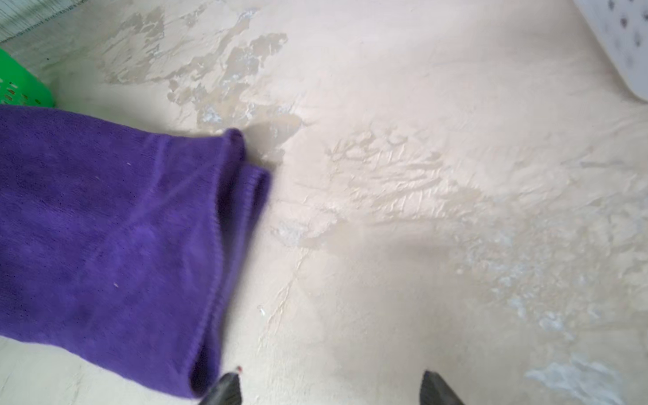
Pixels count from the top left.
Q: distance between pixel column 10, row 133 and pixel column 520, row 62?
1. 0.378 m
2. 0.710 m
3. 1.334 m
1. 0.378 m
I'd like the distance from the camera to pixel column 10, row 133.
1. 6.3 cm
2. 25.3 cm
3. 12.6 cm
2. 25.3 cm
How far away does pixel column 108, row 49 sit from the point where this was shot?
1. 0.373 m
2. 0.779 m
1. 0.373 m
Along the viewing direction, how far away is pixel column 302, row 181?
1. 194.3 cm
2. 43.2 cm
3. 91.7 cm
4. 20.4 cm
4. 20.4 cm
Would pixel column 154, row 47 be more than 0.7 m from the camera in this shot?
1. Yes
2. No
2. No
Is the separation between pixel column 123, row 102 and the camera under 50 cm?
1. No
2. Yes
2. Yes
